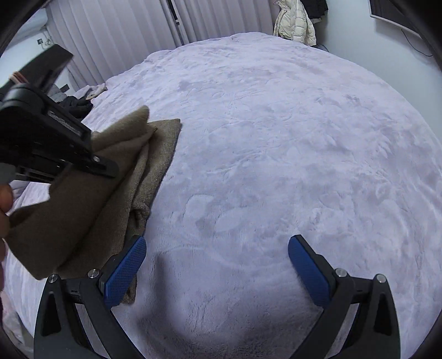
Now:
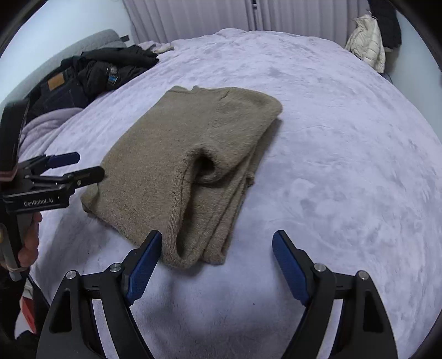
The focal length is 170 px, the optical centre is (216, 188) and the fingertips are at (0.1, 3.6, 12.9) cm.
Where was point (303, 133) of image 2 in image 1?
[204, 141]
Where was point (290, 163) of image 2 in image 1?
[186, 181]
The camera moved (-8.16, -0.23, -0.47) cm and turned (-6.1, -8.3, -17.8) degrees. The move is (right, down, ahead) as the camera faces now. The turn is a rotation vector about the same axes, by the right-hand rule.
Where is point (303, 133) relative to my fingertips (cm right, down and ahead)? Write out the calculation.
Match in image 1: (204, 141)
Lens distortion: too large to triangulate
Estimated depth ≈ 19.9 cm
Right of the camera ≈ 11.7 cm
Down from the camera ≈ -7.4 cm
Offset = (right, down, depth) - fingertips = (11.7, -7.4, 19.9) - (0.1, 3.6, 12.9) = (11.6, -11.0, 7.0) cm
Between the fingers? no
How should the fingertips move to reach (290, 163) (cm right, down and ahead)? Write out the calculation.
Match in image 1: (186, 181)
Lens distortion: too large to triangulate
Estimated depth ≈ 17.5 cm
Right of the camera ≈ 8.2 cm
Down from the camera ≈ -2.8 cm
Offset = (right, down, depth) - fingertips = (8.2, -2.8, 17.5) - (0.1, 3.6, 12.9) = (8.1, -6.4, 4.6) cm
Between the fingers? no
